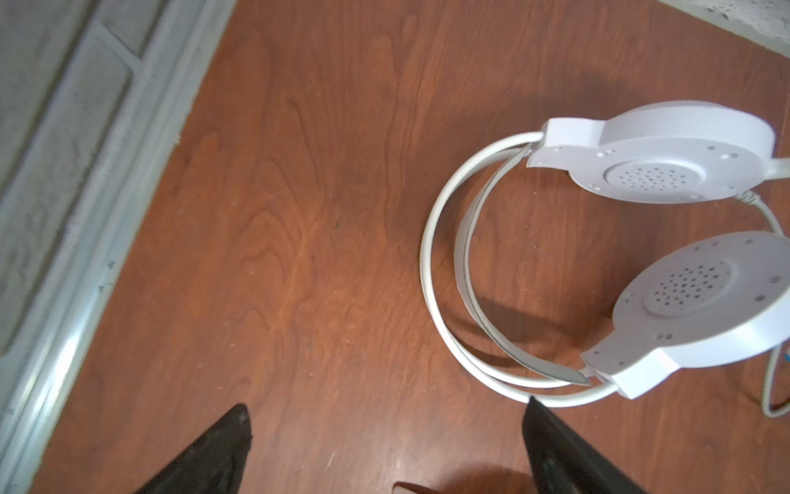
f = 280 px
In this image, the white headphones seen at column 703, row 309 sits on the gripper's right.
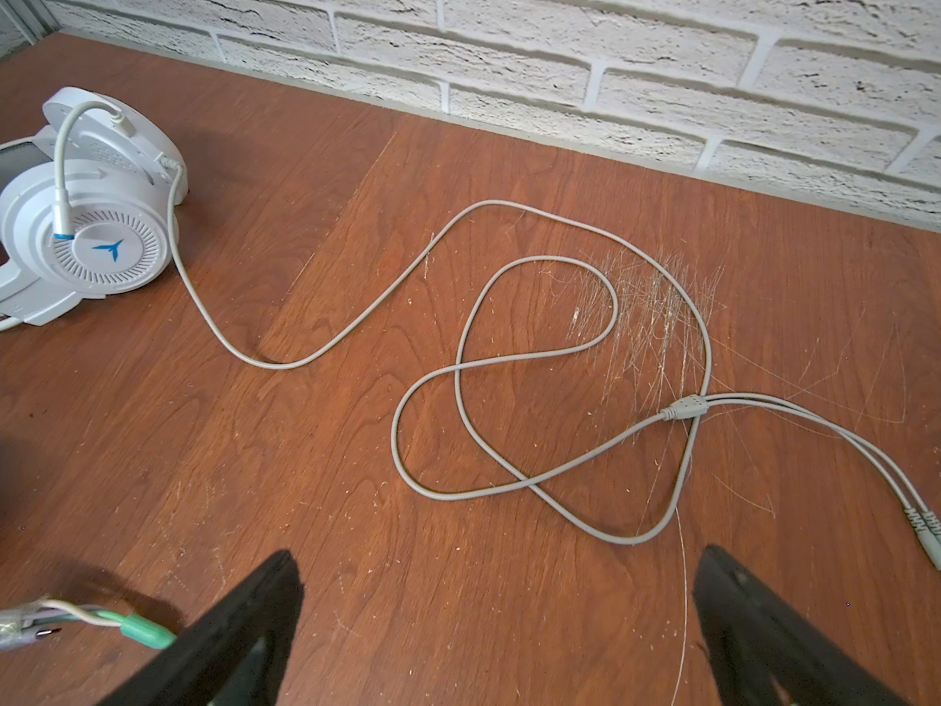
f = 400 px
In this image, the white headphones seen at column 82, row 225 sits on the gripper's left.
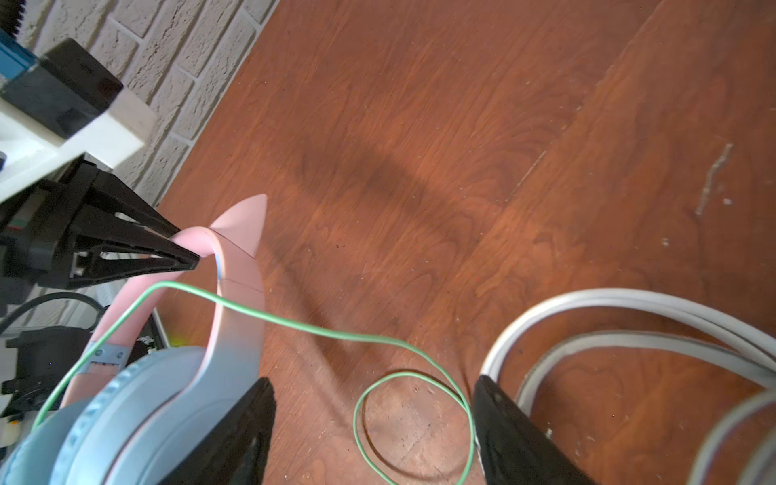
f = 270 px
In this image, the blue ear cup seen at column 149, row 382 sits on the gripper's left.
